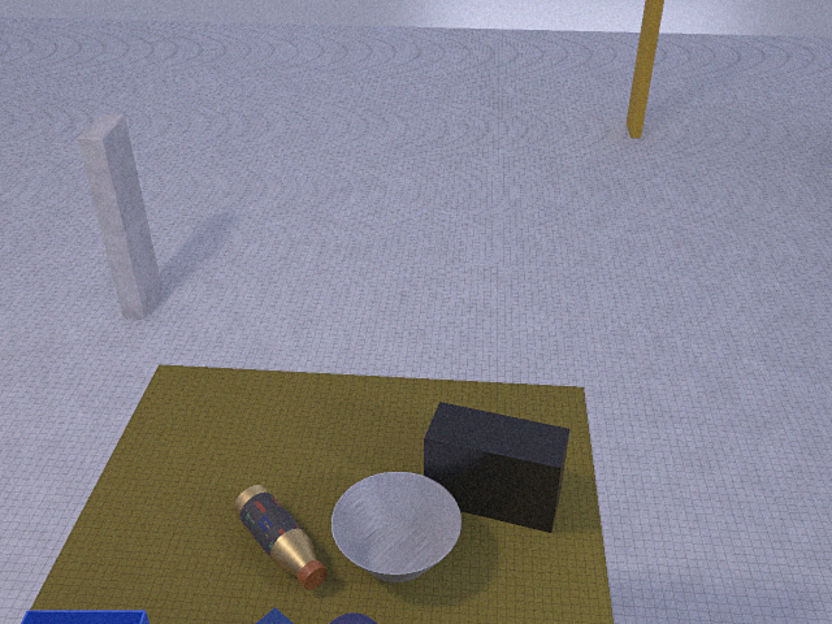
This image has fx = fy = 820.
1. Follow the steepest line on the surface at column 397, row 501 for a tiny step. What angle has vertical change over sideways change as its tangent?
60 deg
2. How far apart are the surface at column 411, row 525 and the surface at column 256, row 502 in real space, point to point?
183mm
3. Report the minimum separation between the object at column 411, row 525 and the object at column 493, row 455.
9mm
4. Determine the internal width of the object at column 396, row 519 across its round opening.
142mm
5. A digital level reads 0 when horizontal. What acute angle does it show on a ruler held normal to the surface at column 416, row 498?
29 deg
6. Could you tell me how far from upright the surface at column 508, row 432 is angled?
90 deg
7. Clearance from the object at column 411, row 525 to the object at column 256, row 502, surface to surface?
26mm
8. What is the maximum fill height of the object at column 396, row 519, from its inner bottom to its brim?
55mm
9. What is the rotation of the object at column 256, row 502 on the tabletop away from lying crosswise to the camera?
51 deg
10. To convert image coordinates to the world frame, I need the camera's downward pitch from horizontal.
36 deg
